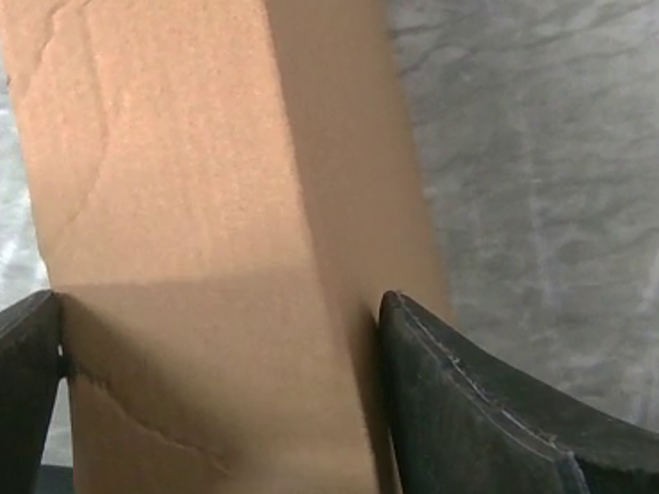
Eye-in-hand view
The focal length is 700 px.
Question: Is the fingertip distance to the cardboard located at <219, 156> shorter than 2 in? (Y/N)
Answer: Y.

